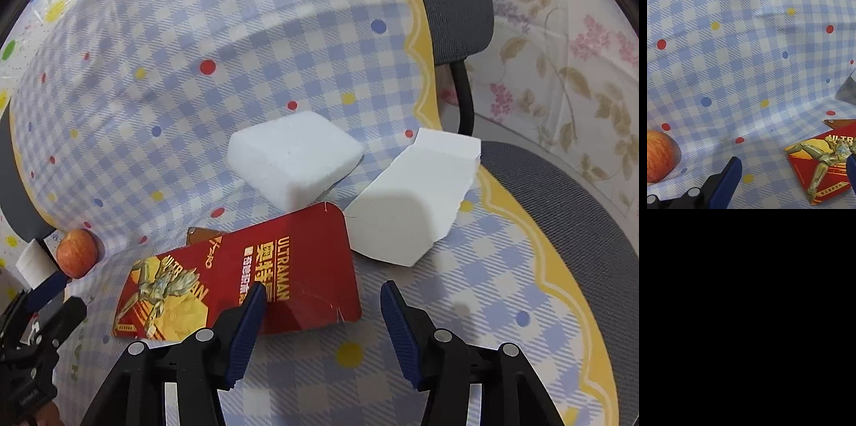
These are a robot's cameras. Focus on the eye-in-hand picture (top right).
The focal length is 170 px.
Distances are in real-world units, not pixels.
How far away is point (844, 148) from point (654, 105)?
0.26 meters

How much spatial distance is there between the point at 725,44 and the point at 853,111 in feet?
0.73

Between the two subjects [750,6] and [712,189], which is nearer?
[712,189]

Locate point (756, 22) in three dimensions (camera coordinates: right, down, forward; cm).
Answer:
(0.2, -11.0, 20.4)

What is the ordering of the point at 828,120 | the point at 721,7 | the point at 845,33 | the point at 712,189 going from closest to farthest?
the point at 712,189 < the point at 721,7 < the point at 828,120 < the point at 845,33

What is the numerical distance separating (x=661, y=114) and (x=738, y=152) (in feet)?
0.42

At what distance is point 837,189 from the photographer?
0.417 ft

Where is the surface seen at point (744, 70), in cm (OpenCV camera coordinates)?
(-1.0, -4.6, 22.3)

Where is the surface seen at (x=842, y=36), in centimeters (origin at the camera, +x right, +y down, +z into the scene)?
(15.0, -12.3, 24.0)

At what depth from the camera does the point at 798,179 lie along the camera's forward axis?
15.4cm

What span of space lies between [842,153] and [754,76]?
15.4 centimetres

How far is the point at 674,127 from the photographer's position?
0.24 m

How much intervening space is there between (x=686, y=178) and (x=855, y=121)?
24.3 cm

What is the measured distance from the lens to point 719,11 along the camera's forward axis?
0.18 m

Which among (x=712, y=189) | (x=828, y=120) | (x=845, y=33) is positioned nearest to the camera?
(x=712, y=189)

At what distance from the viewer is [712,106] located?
0.762 feet

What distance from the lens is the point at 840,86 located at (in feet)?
0.95

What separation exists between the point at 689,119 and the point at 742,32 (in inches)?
5.58

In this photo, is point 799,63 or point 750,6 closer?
point 750,6

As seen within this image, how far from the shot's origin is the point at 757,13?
20.0cm

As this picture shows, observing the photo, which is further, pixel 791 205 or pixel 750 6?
pixel 750 6

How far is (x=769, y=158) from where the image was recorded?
0.19 m

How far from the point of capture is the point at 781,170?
0.562 ft
